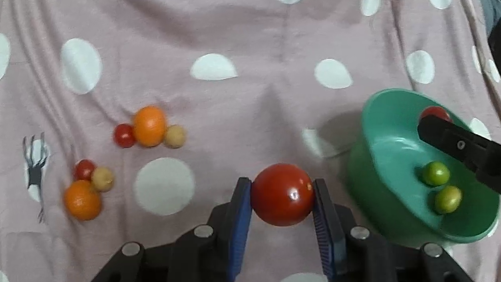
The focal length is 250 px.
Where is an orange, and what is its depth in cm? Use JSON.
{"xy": [82, 200], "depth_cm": 16.6}
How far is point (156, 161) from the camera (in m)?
0.249
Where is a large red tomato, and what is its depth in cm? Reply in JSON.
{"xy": [281, 193], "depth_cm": 10.5}
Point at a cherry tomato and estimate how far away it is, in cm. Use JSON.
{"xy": [124, 135], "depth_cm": 24.0}
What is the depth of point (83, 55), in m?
0.217
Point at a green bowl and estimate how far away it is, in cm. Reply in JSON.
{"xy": [387, 119], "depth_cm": 30.1}
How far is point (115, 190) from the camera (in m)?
0.212
